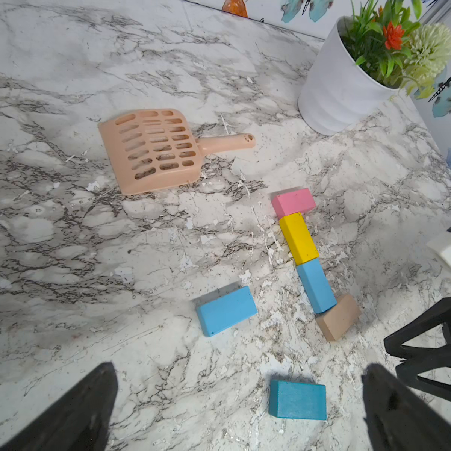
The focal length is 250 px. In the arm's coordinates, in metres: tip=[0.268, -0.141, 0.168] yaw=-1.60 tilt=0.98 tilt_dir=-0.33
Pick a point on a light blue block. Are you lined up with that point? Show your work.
Light blue block: pixel (223, 312)
Where the gripper would land if lowered straight down: (165, 366)
Offset right in the picture ~ 0.049 m
Offset up in the picture ~ 0.044 m
Picture right, in the arm's axes = (cos(yaw), sin(yaw)) = (cos(-1.60), sin(-1.60)) = (-0.029, -1.000)
Picture up, in the arm's axes = (-sin(yaw), cos(yaw)) = (1.000, -0.029)
Move = offset right * picture right + offset up * picture up = 0.049 * (-0.029, -1.000) + 0.044 * (1.000, -0.029) = (0.043, -0.050) m
Goal = tip + move = (0.268, -0.141) + (0.043, -0.050) = (0.311, -0.191) m
Distance to move = sqrt(0.043**2 + (-0.050)**2) = 0.066 m
Lined up (within 0.02 m)? 0.066 >= 0.02, so no
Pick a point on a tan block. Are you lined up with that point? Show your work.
Tan block: pixel (341, 317)
Where the gripper would land if lowered straight down: (165, 366)
Offset right in the picture ~ 0.201 m
Offset up in the picture ~ 0.048 m
Picture right, in the arm's axes = (cos(yaw), sin(yaw)) = (cos(-1.60), sin(-1.60)) = (-0.029, -1.000)
Picture up, in the arm's axes = (-sin(yaw), cos(yaw)) = (1.000, -0.029)
Move = offset right * picture right + offset up * picture up = 0.201 * (-0.029, -1.000) + 0.048 * (1.000, -0.029) = (0.042, -0.202) m
Goal = tip + move = (0.268, -0.141) + (0.042, -0.202) = (0.310, -0.343) m
Distance to move = sqrt(0.042**2 + (-0.202)**2) = 0.206 m
Lined up (within 0.02 m)? 0.206 >= 0.02, so no
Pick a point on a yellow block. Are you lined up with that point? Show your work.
Yellow block: pixel (295, 232)
Where the gripper would land if lowered straight down: (165, 366)
Offset right in the picture ~ 0.141 m
Offset up in the picture ~ 0.140 m
Picture right, in the arm's axes = (cos(yaw), sin(yaw)) = (cos(-1.60), sin(-1.60)) = (-0.029, -1.000)
Picture up, in the arm's axes = (-sin(yaw), cos(yaw)) = (1.000, -0.029)
Move = offset right * picture right + offset up * picture up = 0.141 * (-0.029, -1.000) + 0.140 * (1.000, -0.029) = (0.136, -0.145) m
Goal = tip + move = (0.268, -0.141) + (0.136, -0.145) = (0.404, -0.286) m
Distance to move = sqrt(0.136**2 + (-0.145)**2) = 0.199 m
Lined up (within 0.02 m)? 0.199 >= 0.02, so no
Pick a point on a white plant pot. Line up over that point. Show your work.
White plant pot: pixel (341, 94)
Where the gripper would land if lowered straight down: (165, 366)
Offset right in the picture ~ 0.196 m
Offset up in the picture ~ 0.330 m
Picture right, in the arm's axes = (cos(yaw), sin(yaw)) = (cos(-1.60), sin(-1.60)) = (-0.029, -1.000)
Picture up, in the arm's axes = (-sin(yaw), cos(yaw)) = (1.000, -0.029)
Move = offset right * picture right + offset up * picture up = 0.196 * (-0.029, -1.000) + 0.330 * (1.000, -0.029) = (0.324, -0.206) m
Goal = tip + move = (0.268, -0.141) + (0.324, -0.206) = (0.592, -0.347) m
Distance to move = sqrt(0.324**2 + (-0.206)**2) = 0.384 m
Lined up before moving (within 0.02 m)? 0.384 >= 0.02, so no
